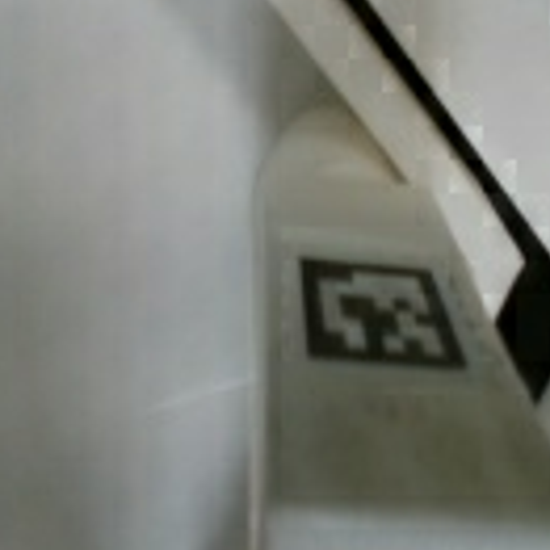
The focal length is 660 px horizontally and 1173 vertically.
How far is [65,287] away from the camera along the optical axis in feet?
0.496

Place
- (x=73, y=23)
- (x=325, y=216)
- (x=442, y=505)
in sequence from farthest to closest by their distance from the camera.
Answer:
(x=73, y=23) → (x=325, y=216) → (x=442, y=505)

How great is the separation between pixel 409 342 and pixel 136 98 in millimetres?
80

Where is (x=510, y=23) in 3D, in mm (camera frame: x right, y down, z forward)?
(42, -25, 115)

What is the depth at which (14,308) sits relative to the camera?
15.2cm

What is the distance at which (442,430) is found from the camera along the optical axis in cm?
7.0

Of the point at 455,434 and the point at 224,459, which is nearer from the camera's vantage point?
the point at 455,434

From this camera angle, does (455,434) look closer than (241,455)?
Yes

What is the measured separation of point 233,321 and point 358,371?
3.15 inches

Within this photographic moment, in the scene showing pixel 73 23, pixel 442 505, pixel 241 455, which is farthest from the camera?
pixel 241 455

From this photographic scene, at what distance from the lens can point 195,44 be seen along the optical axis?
0.463 ft

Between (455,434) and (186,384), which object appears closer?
(455,434)

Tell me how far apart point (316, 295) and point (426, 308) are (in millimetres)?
15

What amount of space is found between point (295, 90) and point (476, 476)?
0.088 metres

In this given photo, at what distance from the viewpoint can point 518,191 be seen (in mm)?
121

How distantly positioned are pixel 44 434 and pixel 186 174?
0.047 metres

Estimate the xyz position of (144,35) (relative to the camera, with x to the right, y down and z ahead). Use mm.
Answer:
(-26, -28, 141)

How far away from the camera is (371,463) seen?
64 millimetres

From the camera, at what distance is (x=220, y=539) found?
0.540 feet

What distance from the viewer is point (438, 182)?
126 mm

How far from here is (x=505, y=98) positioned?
11.7 centimetres

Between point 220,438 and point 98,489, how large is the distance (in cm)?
2.9

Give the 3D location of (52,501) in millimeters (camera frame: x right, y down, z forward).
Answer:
(-51, 30, 161)
